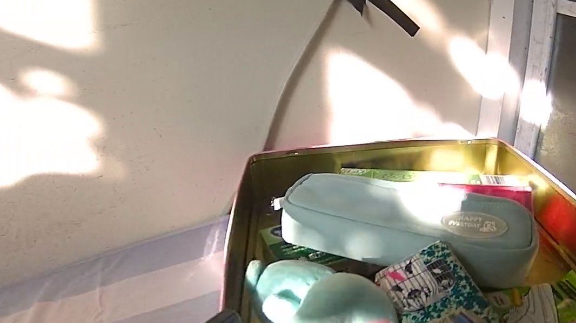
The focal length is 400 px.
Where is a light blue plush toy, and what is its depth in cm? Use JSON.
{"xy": [314, 308], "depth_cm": 21.3}
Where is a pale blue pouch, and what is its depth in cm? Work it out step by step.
Location: (368, 220)
Edges: (283, 198), (536, 250)
Apparent size = sqrt((536 - 283)^2 + (250 - 198)^2) = 258 px
True size: about 21.5 cm
Depth = focal length * true size / apparent size = 400 * 21.5 / 258 = 33.3 cm
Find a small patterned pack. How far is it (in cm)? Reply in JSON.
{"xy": [428, 286], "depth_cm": 25.9}
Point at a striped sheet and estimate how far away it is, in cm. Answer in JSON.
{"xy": [29, 315], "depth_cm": 29.3}
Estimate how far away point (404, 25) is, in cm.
46.3
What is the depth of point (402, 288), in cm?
26.4
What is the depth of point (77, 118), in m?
0.316
